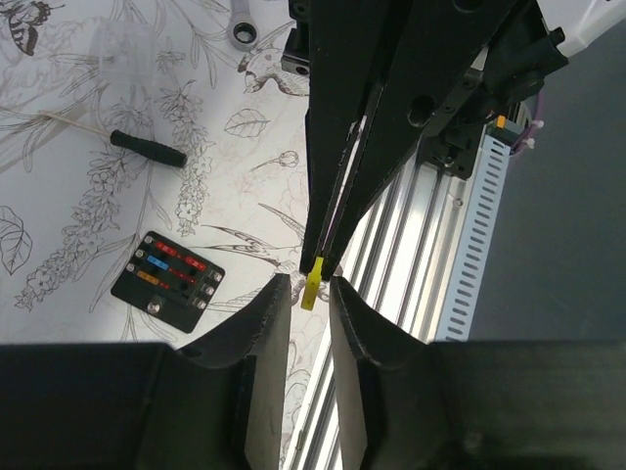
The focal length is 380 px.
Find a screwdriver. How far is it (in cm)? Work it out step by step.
Location: (157, 152)
Edges: (39, 112), (185, 161)
Apparent size = √((185 - 39)² + (161 - 112)²) = 154 px
Physical size ≈ 15.0 cm
Distance = focal length · physical size / apparent size = 380 · 15.0 / 154 = 37.0 cm
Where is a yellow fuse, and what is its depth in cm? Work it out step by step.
Location: (314, 279)
Edges: (306, 309), (320, 256)
Apparent size = √((320 - 306)² + (309 - 256)²) = 55 px
Physical size ≈ 2.3 cm
Distance = focal length · physical size / apparent size = 380 · 2.3 / 55 = 15.9 cm
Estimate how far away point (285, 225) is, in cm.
40.8
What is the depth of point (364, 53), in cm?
10.6
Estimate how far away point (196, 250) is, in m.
0.383
